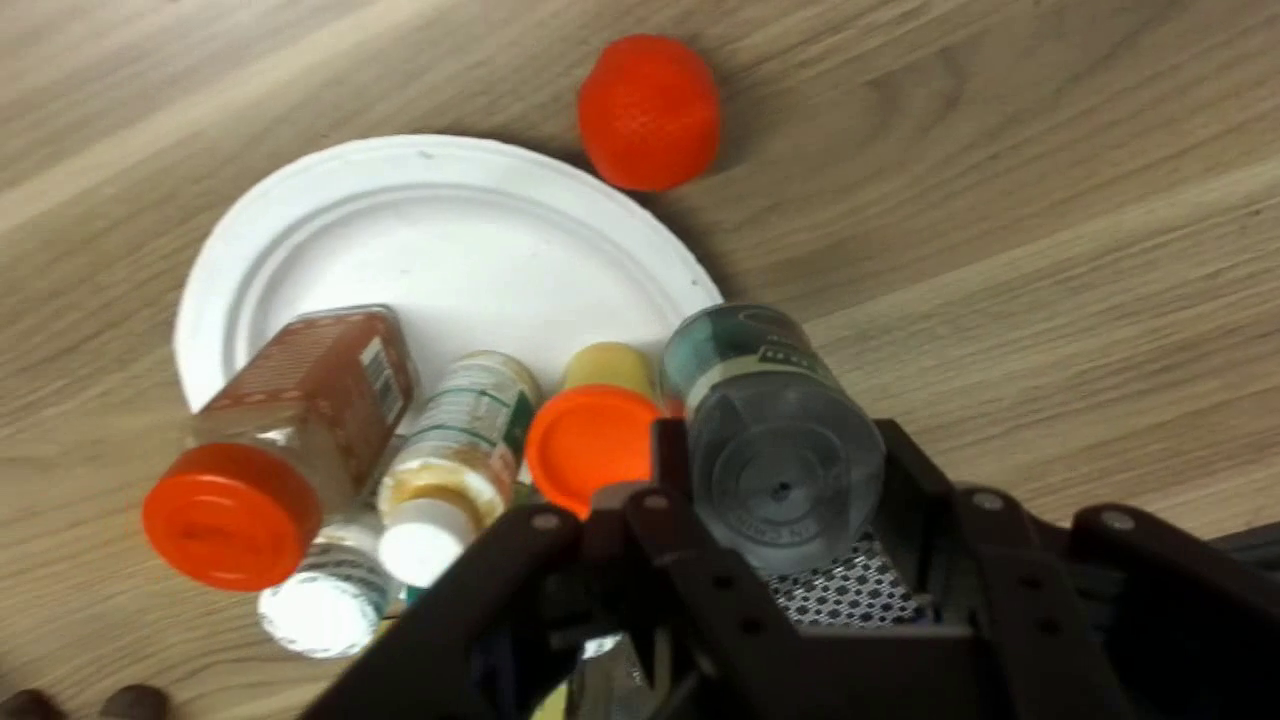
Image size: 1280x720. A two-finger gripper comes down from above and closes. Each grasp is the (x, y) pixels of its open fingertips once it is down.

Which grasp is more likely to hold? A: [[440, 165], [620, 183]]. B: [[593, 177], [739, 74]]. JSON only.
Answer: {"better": "B", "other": "finger_hits_object"}

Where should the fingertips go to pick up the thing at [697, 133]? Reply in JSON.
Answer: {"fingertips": [[546, 91], [750, 127]]}

